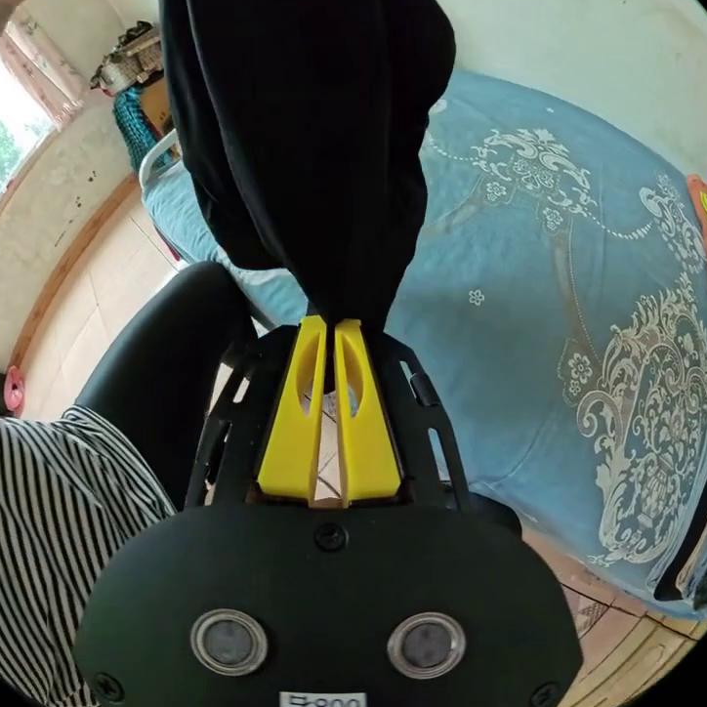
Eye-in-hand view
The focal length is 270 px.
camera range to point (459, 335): 378 mm.
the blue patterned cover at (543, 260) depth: 385 mm.
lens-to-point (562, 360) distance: 331 mm.
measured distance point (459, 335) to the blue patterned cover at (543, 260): 212 mm.
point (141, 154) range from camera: 1636 mm.
